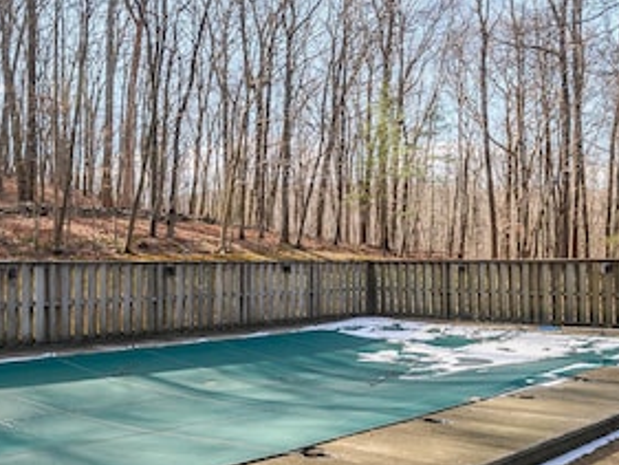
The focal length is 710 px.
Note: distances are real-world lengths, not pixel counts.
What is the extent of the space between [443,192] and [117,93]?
1323 cm

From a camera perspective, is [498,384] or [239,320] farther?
[239,320]

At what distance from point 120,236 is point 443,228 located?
63.3 feet

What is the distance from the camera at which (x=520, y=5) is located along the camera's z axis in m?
20.3

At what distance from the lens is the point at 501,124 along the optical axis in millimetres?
22050

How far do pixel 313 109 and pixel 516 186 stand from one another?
6671 mm

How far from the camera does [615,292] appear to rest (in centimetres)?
982

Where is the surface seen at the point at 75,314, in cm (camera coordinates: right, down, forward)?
(-267, 95, 816)

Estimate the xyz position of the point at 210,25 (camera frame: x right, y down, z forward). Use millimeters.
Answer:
(-2493, -5181, 18338)

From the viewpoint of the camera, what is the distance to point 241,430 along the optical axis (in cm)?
436

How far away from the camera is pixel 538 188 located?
21346mm

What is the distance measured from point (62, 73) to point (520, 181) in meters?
13.4

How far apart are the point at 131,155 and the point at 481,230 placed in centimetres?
1496

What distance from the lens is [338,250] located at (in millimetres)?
20354

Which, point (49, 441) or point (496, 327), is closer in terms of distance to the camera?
point (49, 441)

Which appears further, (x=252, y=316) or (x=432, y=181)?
(x=432, y=181)

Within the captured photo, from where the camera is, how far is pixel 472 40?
2156cm

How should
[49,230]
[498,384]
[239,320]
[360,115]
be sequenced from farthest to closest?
[360,115], [49,230], [239,320], [498,384]

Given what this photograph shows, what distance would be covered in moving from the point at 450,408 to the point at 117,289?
504 cm

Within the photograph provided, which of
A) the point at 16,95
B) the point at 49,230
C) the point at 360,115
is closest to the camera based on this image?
the point at 49,230

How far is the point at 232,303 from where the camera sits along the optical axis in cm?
996

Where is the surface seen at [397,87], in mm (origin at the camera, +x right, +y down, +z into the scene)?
(2666, -4350, 21803)

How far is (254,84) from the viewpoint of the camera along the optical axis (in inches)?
714
